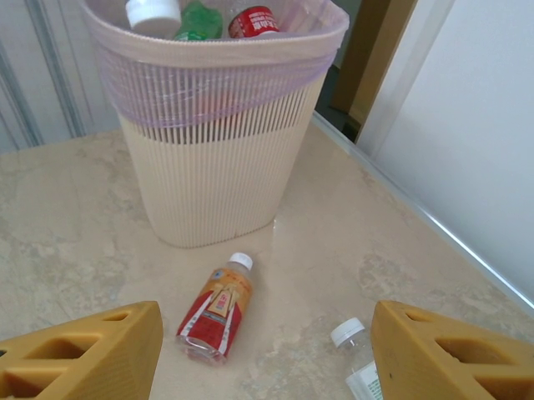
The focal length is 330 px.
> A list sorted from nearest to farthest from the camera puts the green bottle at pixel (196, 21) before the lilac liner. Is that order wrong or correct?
wrong
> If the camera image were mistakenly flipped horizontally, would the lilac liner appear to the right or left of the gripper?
right
